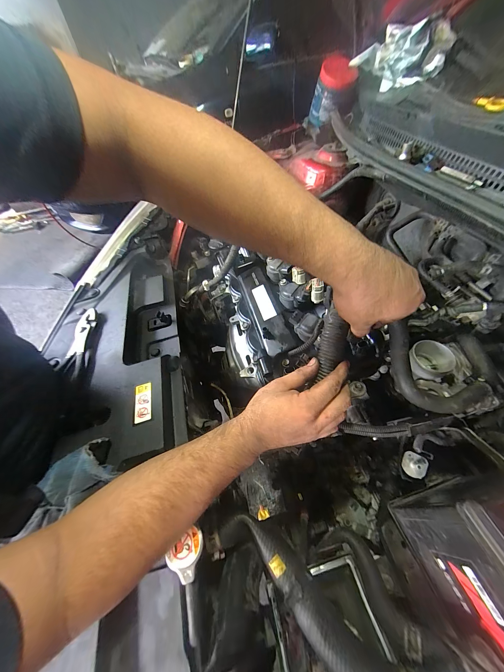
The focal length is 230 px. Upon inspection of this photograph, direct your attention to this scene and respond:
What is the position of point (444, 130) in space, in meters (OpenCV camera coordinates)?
(0.299, -0.320, 0.357)

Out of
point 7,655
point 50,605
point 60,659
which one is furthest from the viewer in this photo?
point 60,659

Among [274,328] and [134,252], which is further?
[134,252]

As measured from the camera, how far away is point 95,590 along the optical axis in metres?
0.190

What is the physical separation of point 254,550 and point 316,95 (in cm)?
102.1

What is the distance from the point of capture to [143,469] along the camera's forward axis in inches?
9.97

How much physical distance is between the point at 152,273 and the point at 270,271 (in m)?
0.350

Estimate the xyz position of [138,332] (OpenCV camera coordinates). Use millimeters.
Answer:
(-246, -7, 500)

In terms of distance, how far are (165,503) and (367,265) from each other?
0.288 m

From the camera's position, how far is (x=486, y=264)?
1.034 feet

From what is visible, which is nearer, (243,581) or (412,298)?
(412,298)

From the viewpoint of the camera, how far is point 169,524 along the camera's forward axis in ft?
0.741

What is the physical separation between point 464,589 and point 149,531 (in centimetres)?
32.4

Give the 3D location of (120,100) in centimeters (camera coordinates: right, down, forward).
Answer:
(-9.9, -17.7, 17.3)

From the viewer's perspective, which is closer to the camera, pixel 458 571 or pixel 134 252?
pixel 458 571

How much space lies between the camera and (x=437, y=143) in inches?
14.40

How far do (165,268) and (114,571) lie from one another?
23.99 inches

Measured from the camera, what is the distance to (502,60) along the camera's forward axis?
1.281 feet

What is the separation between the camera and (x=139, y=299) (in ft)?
1.815

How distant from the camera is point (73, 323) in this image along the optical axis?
52.0 cm

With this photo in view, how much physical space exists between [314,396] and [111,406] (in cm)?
33.0

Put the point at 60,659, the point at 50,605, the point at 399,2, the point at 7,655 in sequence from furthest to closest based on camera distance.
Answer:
the point at 399,2, the point at 60,659, the point at 50,605, the point at 7,655

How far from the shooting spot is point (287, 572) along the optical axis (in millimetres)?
268
